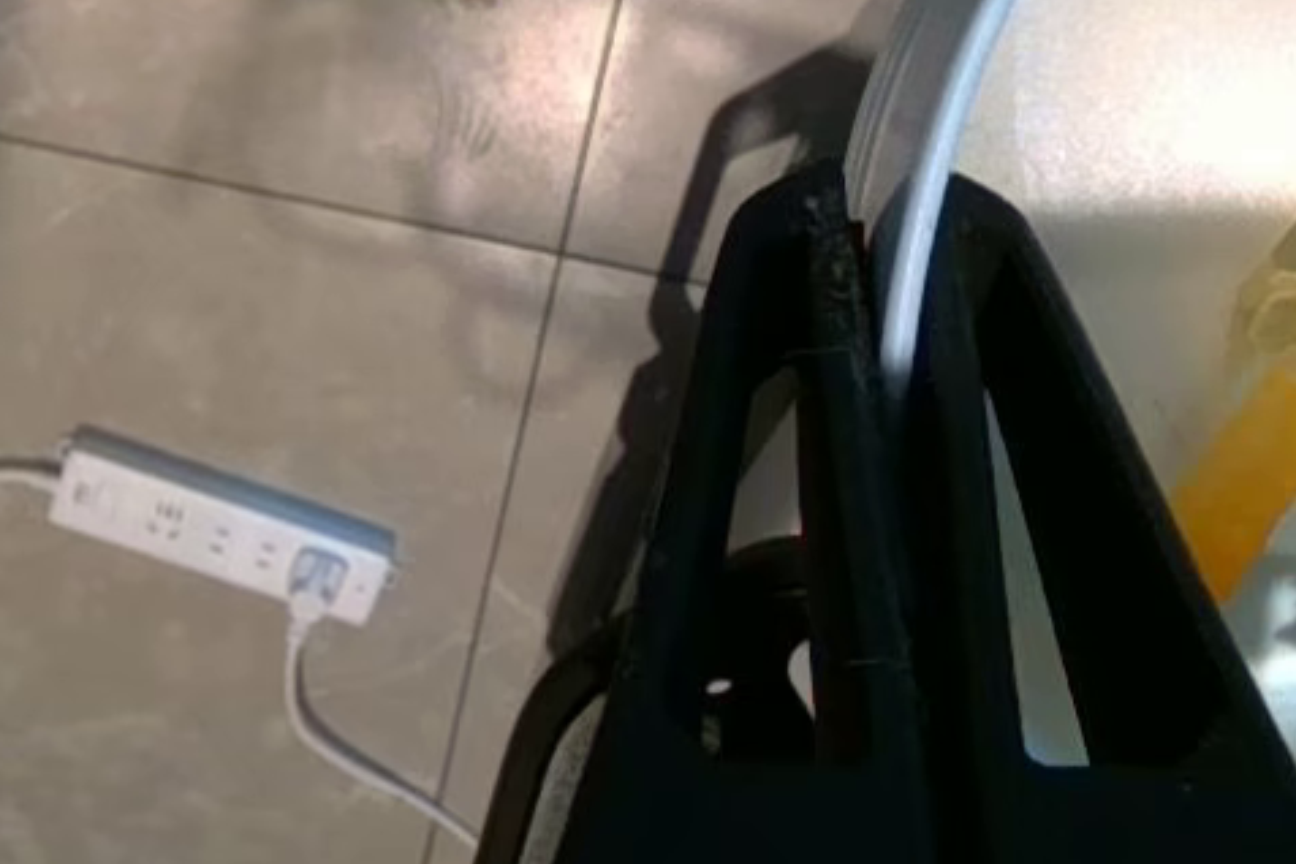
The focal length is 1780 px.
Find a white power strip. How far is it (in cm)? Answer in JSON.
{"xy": [194, 517], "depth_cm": 113.2}
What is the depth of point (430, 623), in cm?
120.7
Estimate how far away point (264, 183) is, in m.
1.085
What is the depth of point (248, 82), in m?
1.062
